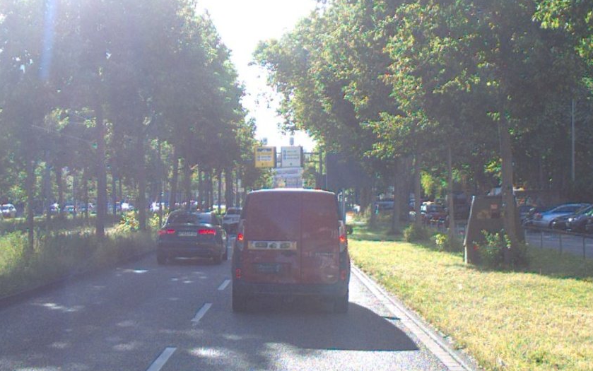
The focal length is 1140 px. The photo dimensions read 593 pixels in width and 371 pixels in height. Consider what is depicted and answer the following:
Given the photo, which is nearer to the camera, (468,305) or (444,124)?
(468,305)

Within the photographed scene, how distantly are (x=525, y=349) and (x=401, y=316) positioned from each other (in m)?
5.23

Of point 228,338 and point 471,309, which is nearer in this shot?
point 228,338

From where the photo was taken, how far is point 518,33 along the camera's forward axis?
25.2m

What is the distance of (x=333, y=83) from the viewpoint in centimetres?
5408

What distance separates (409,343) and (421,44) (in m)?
14.9

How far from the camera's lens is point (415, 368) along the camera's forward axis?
1124cm

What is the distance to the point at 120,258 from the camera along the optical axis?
2980cm

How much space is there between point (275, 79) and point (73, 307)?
58666mm

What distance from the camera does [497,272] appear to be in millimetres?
25388

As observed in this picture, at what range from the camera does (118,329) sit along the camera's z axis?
1472 cm

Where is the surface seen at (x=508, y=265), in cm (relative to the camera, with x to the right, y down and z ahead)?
(488, 174, 2613)

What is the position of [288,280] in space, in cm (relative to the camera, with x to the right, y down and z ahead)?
(-11, 126, 1580)

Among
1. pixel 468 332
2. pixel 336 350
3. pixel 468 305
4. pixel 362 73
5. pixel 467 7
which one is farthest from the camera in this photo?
pixel 362 73

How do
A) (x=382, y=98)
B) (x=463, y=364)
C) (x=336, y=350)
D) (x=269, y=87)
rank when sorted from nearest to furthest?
(x=463, y=364) → (x=336, y=350) → (x=382, y=98) → (x=269, y=87)

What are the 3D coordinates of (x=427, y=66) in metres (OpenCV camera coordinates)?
(3.19, -2.75, 27.77)

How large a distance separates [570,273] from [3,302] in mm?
12461

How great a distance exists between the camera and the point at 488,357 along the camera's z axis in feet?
36.6

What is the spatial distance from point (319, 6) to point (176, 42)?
4655 centimetres

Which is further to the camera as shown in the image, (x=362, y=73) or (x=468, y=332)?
(x=362, y=73)

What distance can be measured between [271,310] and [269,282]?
1686 mm

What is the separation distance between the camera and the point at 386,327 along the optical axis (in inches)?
597

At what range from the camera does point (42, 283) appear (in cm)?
2079
